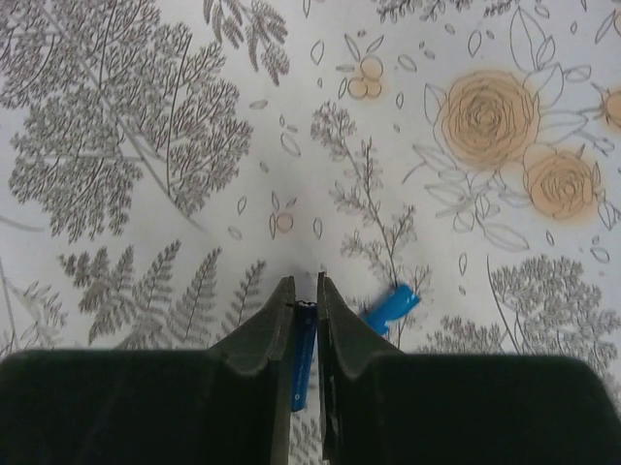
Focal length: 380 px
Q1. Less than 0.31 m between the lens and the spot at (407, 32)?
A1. Yep.

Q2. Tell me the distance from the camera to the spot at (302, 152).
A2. 0.16 m.

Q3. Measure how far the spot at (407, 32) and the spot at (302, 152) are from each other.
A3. 0.06 m.

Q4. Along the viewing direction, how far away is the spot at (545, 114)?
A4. 0.15 m.

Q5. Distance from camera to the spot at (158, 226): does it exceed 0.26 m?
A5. Nope.

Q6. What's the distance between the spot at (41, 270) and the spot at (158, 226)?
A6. 0.06 m.

